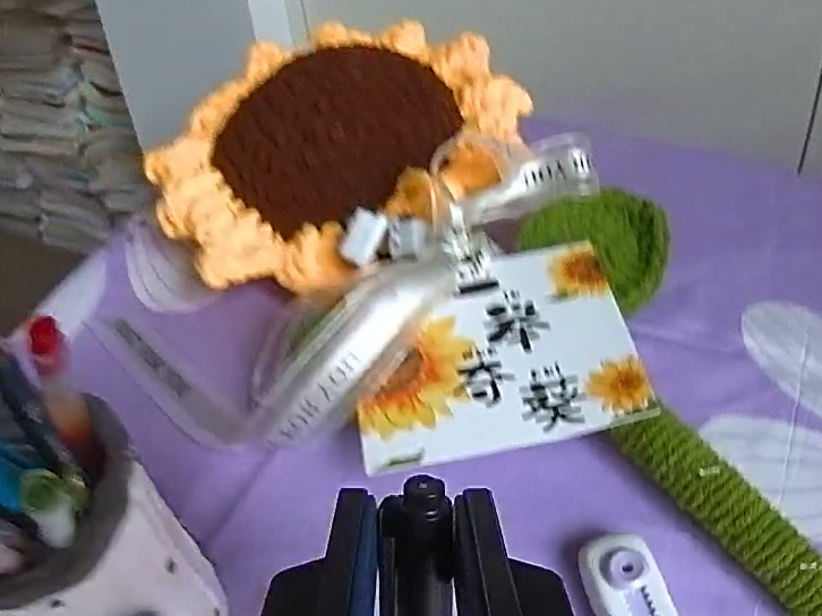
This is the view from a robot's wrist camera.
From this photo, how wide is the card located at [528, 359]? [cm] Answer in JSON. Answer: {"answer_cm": 9.3}
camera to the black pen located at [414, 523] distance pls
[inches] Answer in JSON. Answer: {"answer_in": 4.5}
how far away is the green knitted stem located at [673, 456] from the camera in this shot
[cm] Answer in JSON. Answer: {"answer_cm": 23.3}
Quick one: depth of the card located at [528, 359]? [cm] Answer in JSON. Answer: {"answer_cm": 26.2}
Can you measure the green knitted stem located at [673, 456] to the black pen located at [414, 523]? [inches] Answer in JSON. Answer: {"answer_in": 5.9}
